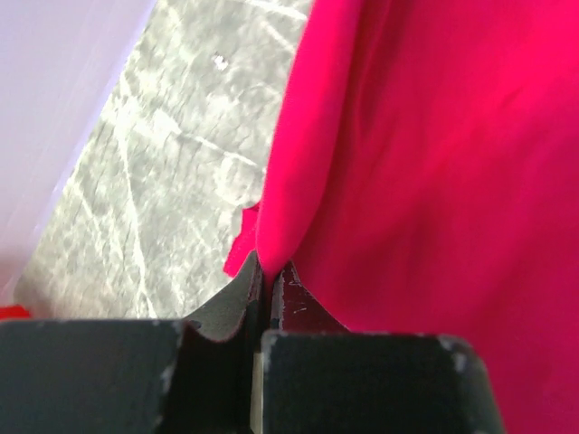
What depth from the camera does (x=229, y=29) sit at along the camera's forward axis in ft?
0.804

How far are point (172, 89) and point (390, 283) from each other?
21.1cm

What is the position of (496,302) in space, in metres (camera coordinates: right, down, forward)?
(0.095, 0.038, 0.160)

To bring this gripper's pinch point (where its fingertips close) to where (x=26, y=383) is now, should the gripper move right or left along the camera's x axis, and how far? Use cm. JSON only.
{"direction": "left", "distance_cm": 1.7}

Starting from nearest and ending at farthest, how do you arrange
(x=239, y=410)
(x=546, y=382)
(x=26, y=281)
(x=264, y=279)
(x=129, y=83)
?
1. (x=239, y=410)
2. (x=264, y=279)
3. (x=546, y=382)
4. (x=129, y=83)
5. (x=26, y=281)

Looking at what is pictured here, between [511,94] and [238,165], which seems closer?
[511,94]

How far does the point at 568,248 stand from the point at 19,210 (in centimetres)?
39.5

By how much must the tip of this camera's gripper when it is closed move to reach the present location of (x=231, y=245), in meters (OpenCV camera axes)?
(-0.032, 0.000, 0.088)

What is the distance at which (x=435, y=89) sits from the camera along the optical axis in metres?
0.170

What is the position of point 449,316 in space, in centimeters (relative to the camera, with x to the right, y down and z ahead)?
(7.6, 4.6, 16.6)

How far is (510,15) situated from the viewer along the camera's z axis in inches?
6.20

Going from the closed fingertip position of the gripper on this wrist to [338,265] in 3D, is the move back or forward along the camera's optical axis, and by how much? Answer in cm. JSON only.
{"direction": "forward", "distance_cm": 2.6}

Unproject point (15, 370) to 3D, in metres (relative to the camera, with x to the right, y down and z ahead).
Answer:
(-0.024, 0.013, 0.031)

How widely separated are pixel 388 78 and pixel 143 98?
0.647ft

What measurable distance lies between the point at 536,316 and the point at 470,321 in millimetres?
27

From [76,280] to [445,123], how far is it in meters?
0.311

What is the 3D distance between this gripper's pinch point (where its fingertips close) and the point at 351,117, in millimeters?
80

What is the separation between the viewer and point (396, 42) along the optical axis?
17.2cm

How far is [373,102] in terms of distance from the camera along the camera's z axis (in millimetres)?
175

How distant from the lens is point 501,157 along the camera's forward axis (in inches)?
6.34

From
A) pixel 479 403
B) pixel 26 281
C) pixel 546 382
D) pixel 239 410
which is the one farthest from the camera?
pixel 26 281

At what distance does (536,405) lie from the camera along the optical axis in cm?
15.1

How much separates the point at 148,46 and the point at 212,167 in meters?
0.122

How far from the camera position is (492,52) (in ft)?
0.530

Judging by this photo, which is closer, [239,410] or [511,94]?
[239,410]

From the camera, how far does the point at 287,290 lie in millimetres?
101

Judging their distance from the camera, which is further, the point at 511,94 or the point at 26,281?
the point at 26,281
